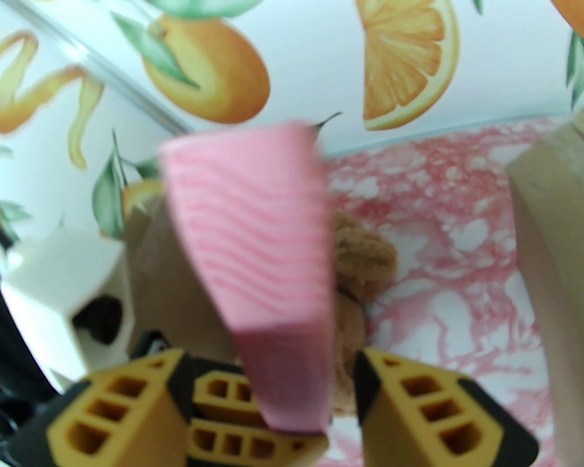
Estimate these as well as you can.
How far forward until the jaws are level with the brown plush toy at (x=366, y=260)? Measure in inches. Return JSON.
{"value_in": 6.2}
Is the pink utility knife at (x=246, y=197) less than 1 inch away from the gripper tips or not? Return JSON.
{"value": false}
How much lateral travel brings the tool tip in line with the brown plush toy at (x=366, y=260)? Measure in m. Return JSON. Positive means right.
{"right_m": 0.080}
